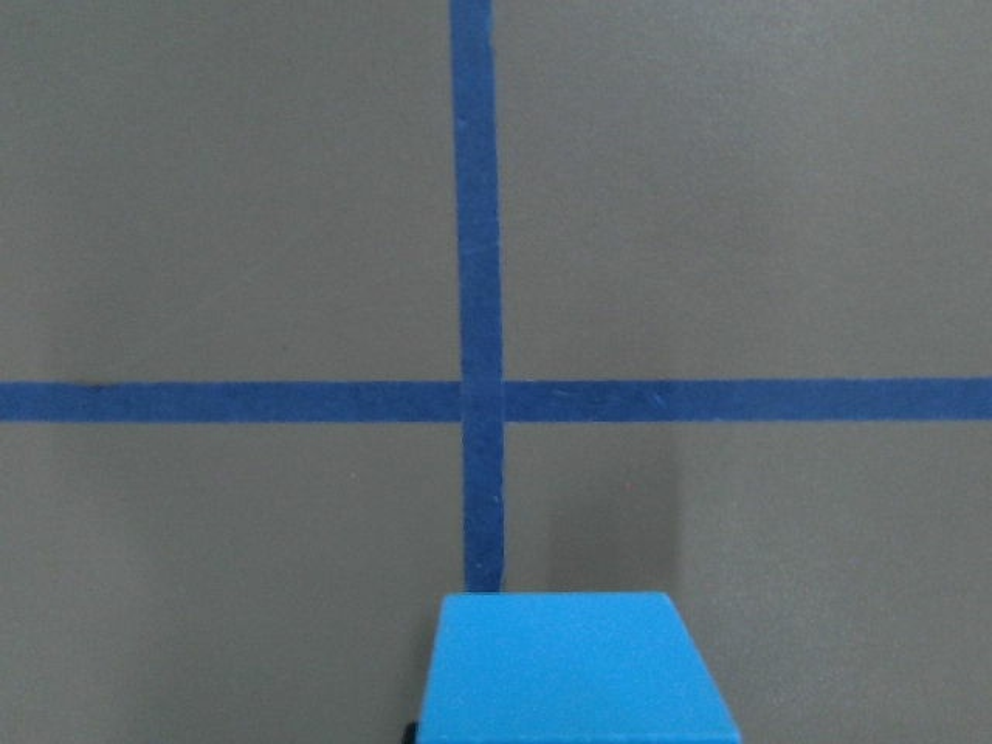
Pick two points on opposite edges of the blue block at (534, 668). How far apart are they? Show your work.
True size ≈ 4.6 cm
Edge pixels: (431, 668), (704, 668)
Size in pixels = 704 − 431 = 273 px
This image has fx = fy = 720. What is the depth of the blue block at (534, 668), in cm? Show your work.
Distance from the camera = focal length × true size / size in pixels = 720 × 4.6 / 273 = 12.1 cm
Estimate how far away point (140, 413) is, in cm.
17.7
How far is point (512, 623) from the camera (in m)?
0.134
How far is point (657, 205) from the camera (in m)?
0.168
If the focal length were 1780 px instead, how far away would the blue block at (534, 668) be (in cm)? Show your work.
Distance from the camera = focal length × true size / size in pixels = 1780 × 4.6 / 273 = 30.0 cm
